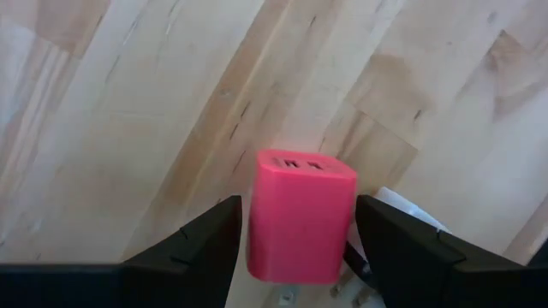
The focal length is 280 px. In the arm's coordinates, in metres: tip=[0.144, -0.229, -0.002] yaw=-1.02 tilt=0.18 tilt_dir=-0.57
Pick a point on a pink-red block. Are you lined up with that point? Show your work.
Pink-red block: at (300, 213)
Going straight down, the gripper lands at: (301, 204)
Gap right in the image ~ -0.006 m
Gap up in the image ~ 0.007 m (measured in the arm's xy plane; from this camera angle, the point appears below the landing spot)
Image right, in the arm's axes = (cos(yaw), sin(yaw)) = (cos(-1.02), sin(-1.02)) = (0.523, -0.852)
Image up, in the arm's axes = (-sin(yaw), cos(yaw)) = (0.852, 0.523)
Move = gap right * image right + gap up * image up = -0.006 * (0.523, -0.852) + 0.007 * (0.852, 0.523) = (0.003, 0.009) m
New position = tip + move = (0.144, -0.229) + (0.003, 0.009) = (0.147, -0.220) m
Length of the move = sqrt(0.003**2 + 0.009**2) = 0.009 m
Lined up (within 0.02 m)? 0.009 < 0.02, so yes
